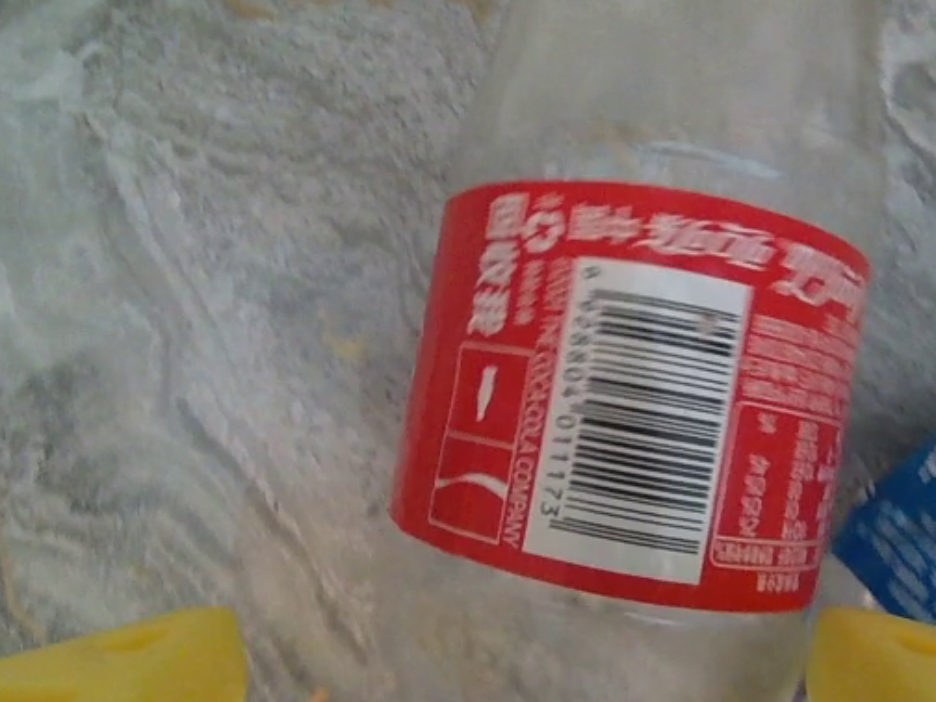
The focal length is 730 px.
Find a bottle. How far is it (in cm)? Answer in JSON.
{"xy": [619, 457], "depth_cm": 8.2}
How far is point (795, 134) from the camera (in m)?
0.147
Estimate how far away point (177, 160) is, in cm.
13.4
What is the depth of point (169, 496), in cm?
13.3
